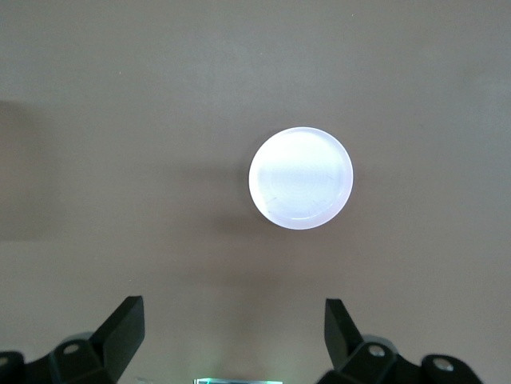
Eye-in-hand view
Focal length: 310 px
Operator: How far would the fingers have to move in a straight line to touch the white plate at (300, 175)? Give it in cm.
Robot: 41.8 centimeters
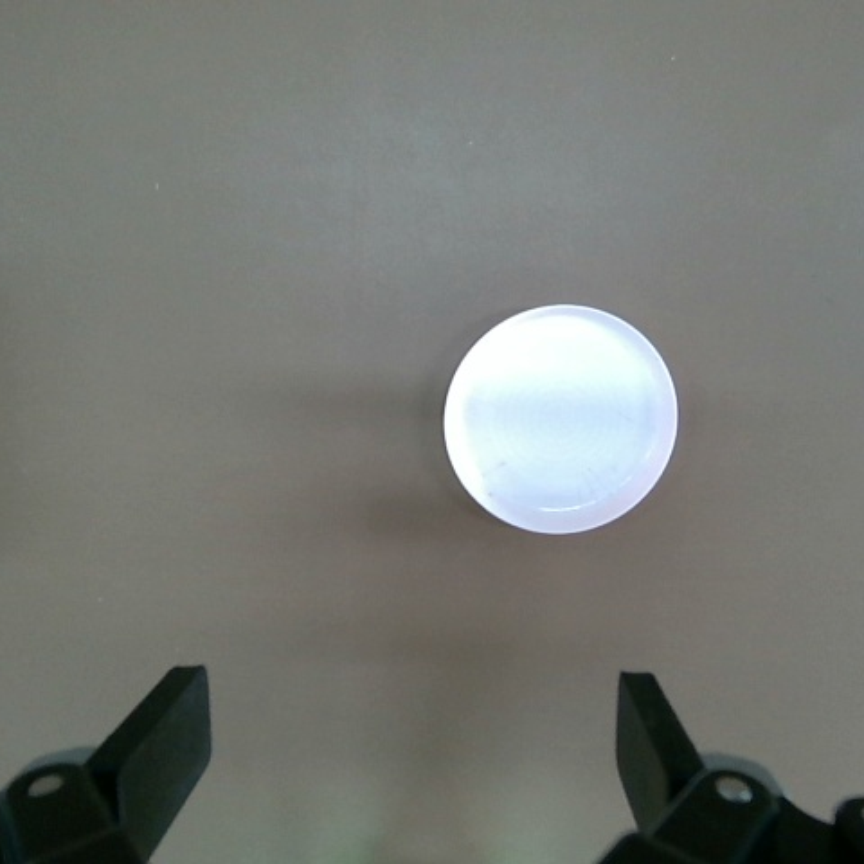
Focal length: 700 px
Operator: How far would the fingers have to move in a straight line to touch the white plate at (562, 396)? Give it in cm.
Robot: 41.8 centimeters
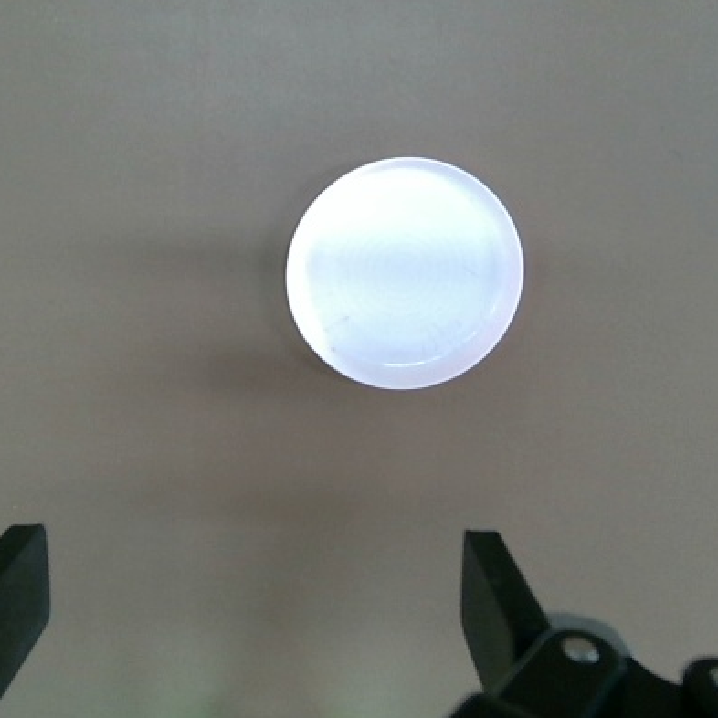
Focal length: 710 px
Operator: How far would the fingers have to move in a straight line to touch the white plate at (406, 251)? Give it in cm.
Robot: 41.9 centimeters
